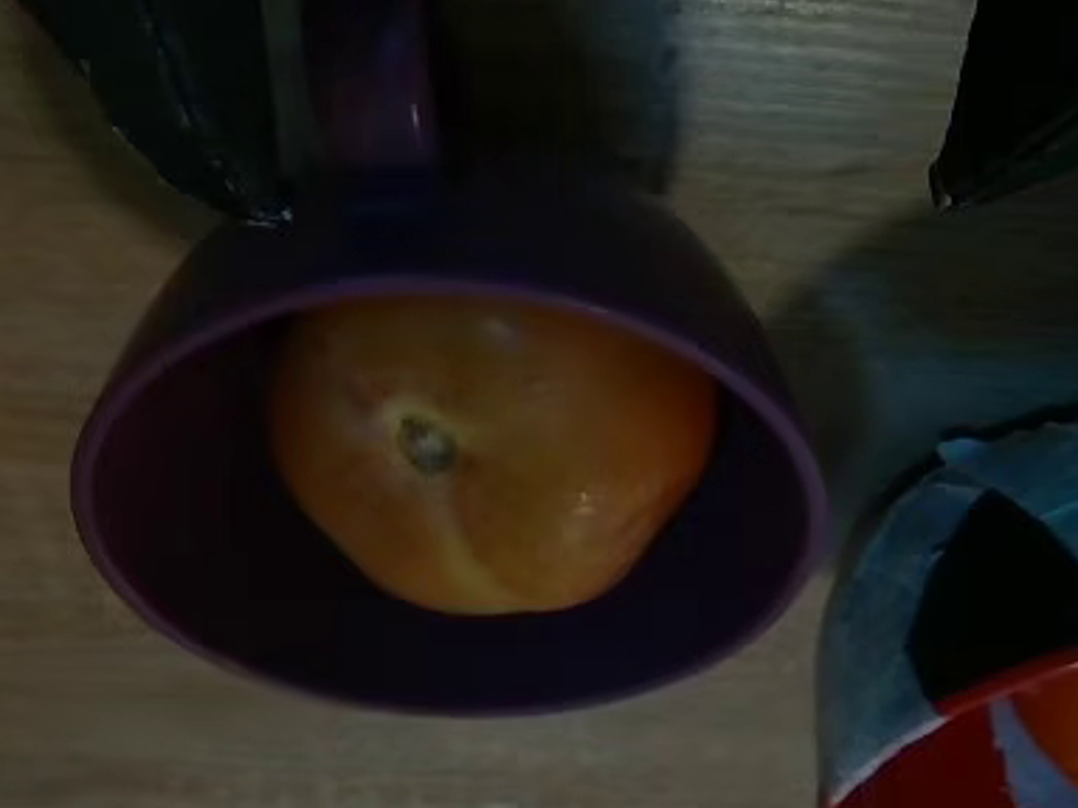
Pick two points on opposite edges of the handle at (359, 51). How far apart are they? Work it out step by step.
True span ≈ 1.5 cm
Opposite edges: (305, 53), (429, 49)
Span in the image = √((429 - 305)² + (53 - 49)²) = 124 px
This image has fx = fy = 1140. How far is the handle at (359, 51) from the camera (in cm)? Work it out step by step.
Depth = focal length × true span / span in the image = 1140 × 1.5 / 124 = 13.8 cm
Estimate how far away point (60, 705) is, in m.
0.284
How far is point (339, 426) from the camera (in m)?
0.154
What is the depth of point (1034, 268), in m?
0.197
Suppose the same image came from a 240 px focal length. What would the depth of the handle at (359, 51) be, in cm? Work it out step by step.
Depth = focal length × true span / span in the image = 240 × 1.5 / 124 = 2.9 cm
